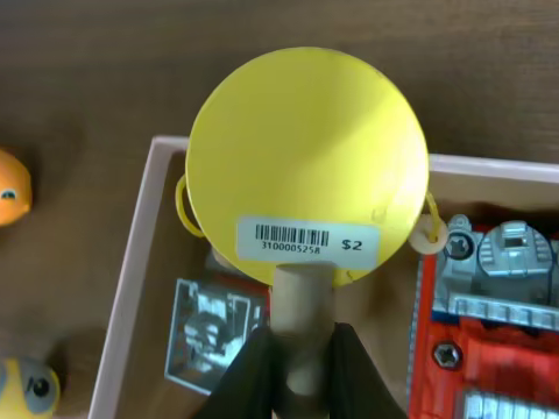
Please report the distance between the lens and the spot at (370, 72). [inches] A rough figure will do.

3

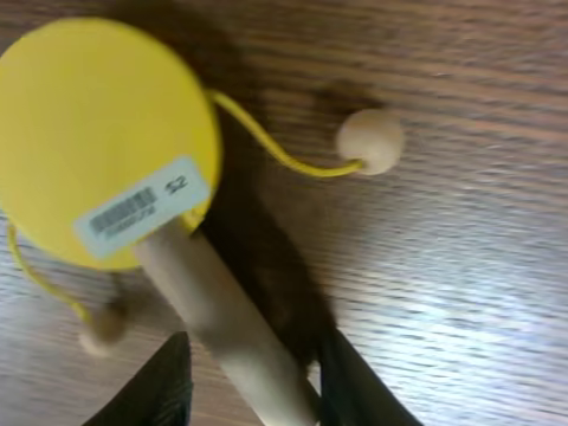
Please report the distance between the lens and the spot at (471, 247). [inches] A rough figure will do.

4

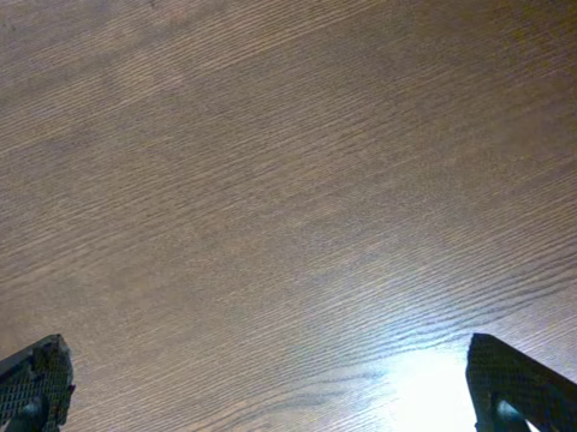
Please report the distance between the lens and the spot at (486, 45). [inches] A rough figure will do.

13

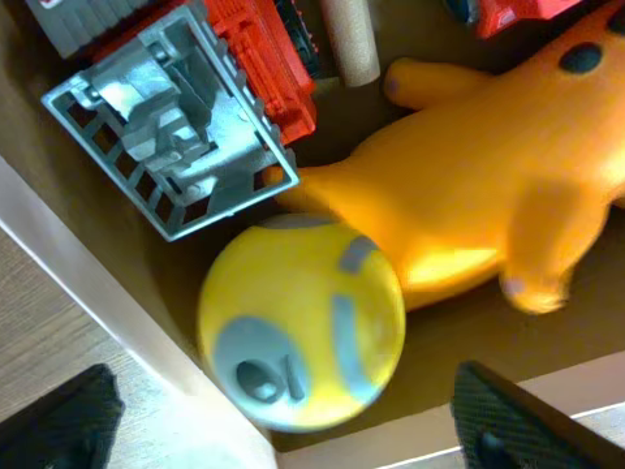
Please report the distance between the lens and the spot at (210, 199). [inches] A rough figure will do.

4

